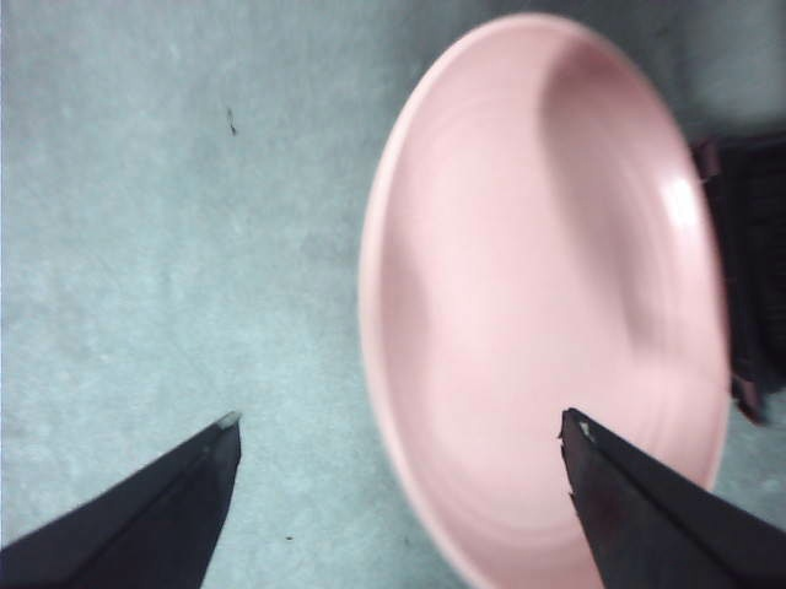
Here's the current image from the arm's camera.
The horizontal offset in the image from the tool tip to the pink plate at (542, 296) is 5.9 centimetres to the right.
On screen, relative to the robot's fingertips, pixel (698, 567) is lower.
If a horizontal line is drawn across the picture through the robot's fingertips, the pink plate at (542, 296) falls above it.
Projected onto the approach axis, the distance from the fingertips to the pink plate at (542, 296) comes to 11.7 centimetres.
